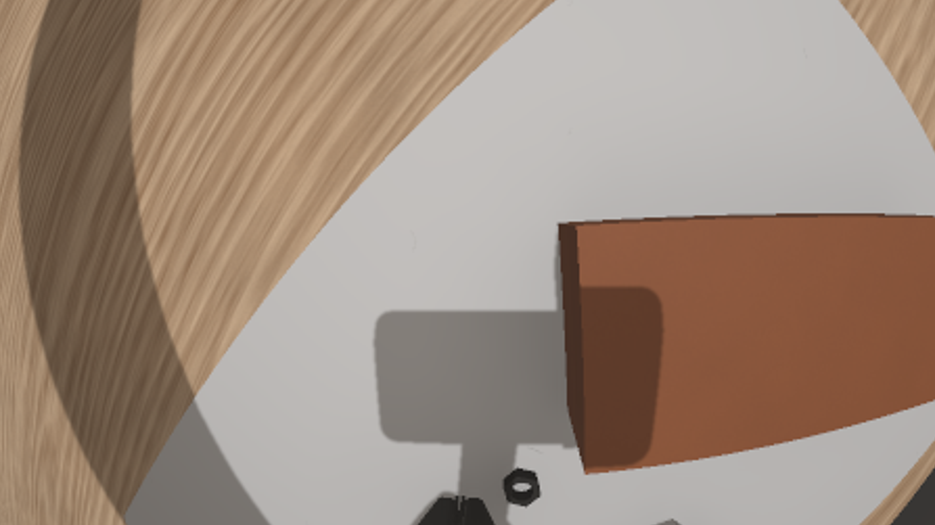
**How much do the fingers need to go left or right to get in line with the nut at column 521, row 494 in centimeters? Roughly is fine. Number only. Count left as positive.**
-2

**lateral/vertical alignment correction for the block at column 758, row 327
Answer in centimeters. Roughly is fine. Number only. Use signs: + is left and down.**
(-6, -6)

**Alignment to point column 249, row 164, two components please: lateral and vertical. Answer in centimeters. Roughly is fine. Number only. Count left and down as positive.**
(+6, -10)

